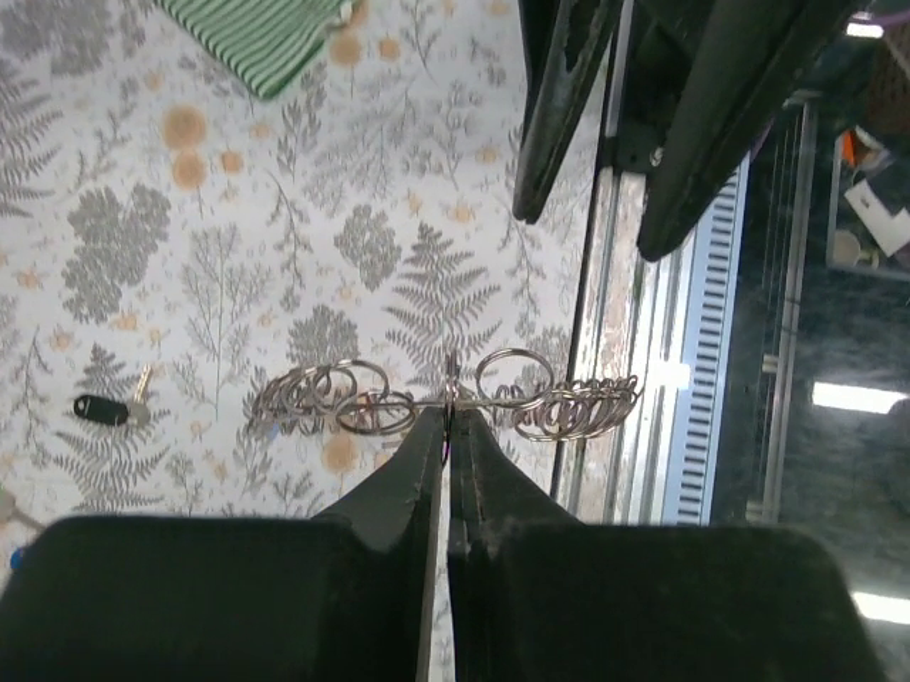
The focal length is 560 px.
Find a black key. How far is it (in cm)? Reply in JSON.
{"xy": [103, 411], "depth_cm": 46.0}
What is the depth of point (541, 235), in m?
0.481
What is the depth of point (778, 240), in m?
0.518
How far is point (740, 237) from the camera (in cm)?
48.0
